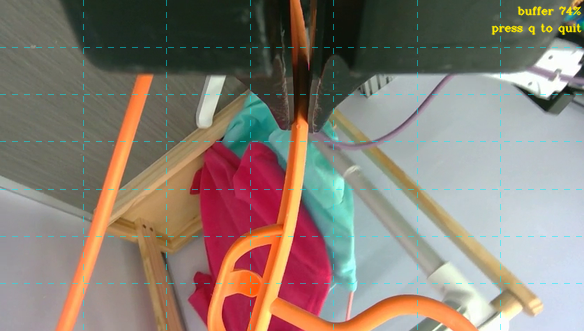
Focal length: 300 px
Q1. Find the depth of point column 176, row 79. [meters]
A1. 0.553 m

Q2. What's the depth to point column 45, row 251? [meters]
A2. 0.533 m

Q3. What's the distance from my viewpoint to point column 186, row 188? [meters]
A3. 0.731 m

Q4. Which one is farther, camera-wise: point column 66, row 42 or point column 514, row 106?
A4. point column 514, row 106

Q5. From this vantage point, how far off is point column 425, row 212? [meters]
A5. 0.505 m

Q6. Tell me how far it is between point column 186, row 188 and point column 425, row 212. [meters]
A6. 0.533 m

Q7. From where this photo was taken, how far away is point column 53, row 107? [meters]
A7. 0.483 m

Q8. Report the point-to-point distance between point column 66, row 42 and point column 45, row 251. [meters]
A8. 0.360 m

